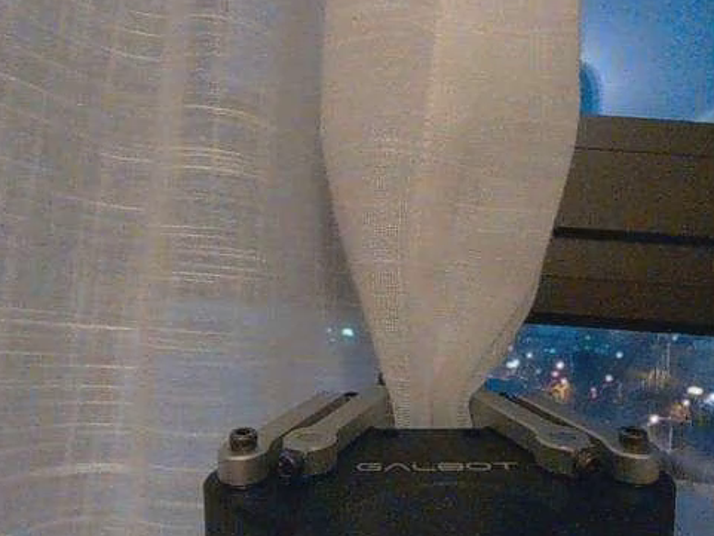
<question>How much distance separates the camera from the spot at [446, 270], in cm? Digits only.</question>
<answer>17.2</answer>
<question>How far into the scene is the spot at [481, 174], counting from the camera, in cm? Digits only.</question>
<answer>17.6</answer>
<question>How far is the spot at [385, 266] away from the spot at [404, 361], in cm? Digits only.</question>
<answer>2.8</answer>
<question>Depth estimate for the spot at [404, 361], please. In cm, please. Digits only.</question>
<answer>16.7</answer>
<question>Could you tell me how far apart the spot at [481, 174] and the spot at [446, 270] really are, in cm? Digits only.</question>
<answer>3.2</answer>
